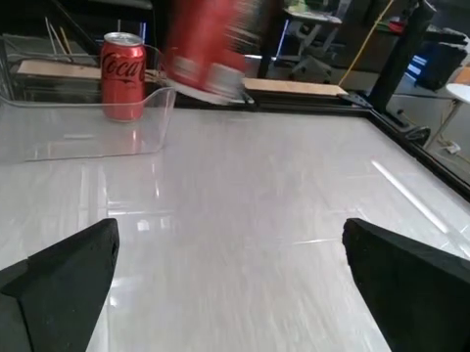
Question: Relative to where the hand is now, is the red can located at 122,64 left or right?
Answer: Left

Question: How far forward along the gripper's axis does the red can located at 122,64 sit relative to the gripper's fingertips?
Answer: Approximately 416 mm

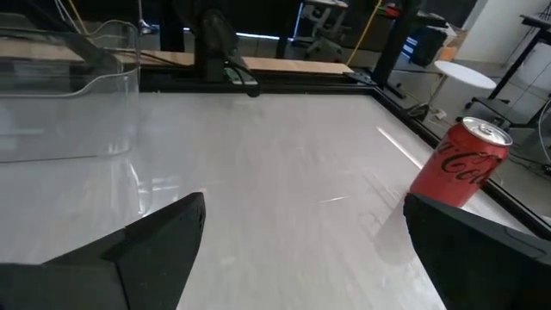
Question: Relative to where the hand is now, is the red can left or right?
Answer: Right

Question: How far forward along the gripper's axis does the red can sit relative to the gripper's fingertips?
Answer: Approximately 188 mm

